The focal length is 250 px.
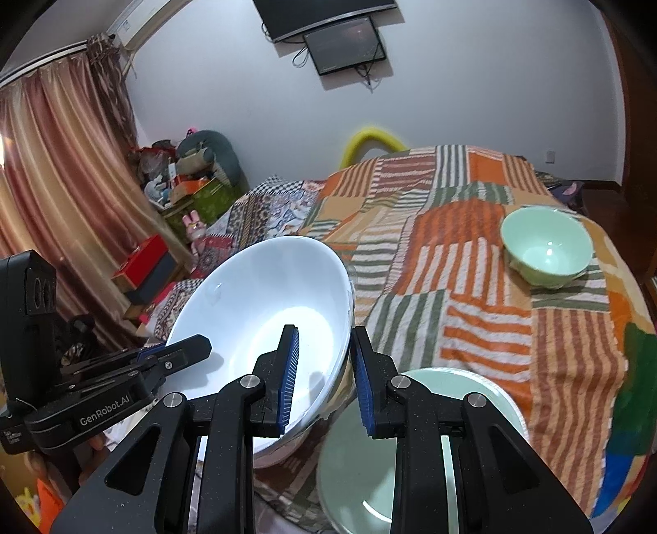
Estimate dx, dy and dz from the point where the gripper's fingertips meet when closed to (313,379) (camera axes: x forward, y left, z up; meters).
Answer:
(0.009, 0.006, -0.025)

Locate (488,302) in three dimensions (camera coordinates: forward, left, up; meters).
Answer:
(0.260, -0.203, -0.035)

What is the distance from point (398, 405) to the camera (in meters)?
0.07

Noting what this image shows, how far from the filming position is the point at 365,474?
0.18 metres

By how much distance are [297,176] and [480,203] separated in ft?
4.70

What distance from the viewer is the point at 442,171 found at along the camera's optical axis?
61.6 cm

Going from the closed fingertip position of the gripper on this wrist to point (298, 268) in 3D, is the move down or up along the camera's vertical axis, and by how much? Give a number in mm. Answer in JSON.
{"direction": "up", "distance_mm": 40}

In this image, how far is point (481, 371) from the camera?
7.98 inches

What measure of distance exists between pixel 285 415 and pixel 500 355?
24.8 cm

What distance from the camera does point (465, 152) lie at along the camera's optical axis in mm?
620

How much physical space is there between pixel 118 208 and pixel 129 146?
0.62 meters

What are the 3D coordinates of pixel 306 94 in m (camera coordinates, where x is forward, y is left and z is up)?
(1.246, 0.092, 1.065)

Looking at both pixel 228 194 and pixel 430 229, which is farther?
pixel 228 194

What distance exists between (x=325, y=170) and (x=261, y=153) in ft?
1.51

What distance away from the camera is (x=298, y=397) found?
13.9 centimetres

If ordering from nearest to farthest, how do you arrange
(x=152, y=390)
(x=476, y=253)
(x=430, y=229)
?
(x=152, y=390) → (x=476, y=253) → (x=430, y=229)

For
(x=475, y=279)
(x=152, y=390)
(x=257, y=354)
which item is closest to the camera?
(x=152, y=390)

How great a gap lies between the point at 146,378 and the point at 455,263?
0.35 metres

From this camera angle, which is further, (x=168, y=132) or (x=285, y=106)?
(x=168, y=132)

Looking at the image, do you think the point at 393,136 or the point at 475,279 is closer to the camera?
the point at 475,279

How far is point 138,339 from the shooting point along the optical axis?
4.312 feet

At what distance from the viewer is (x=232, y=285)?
18.6 cm

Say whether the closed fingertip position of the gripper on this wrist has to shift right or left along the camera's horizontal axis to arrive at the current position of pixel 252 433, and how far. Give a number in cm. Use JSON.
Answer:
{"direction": "left", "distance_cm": 2.2}

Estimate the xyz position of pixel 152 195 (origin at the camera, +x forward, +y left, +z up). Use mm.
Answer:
(1496, 1229, 564)

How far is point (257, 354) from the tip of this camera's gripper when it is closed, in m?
0.07

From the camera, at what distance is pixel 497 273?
28.1 centimetres

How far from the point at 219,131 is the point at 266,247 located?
178.2 cm
